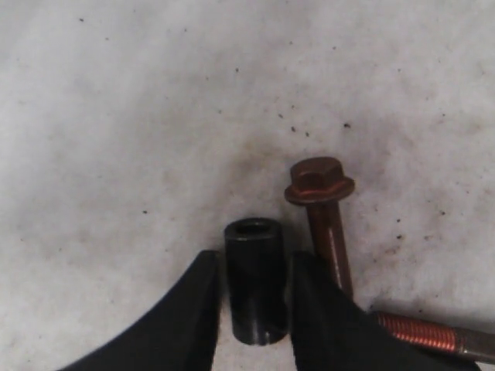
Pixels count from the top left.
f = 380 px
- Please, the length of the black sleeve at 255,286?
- About 0.037 m
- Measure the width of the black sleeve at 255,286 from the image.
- About 0.017 m
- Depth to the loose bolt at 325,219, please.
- About 0.111 m
